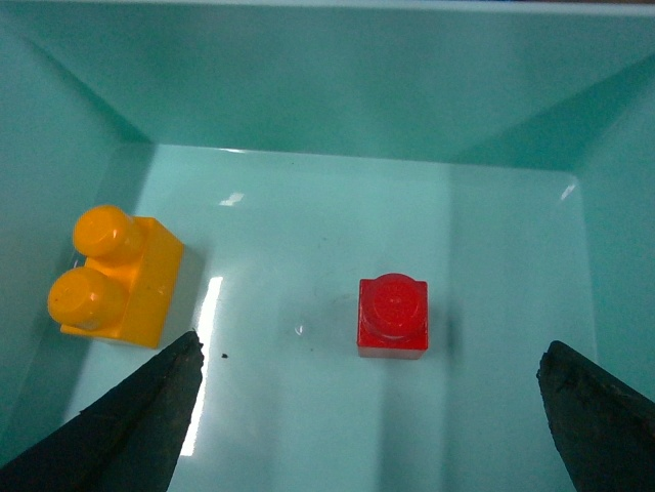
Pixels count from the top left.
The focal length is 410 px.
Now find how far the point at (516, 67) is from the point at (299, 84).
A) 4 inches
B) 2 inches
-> A
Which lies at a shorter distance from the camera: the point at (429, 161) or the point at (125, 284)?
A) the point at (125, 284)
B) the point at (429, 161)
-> A
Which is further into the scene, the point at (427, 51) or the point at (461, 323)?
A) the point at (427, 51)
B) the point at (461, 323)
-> B
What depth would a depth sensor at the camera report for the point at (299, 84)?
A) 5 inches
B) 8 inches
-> B
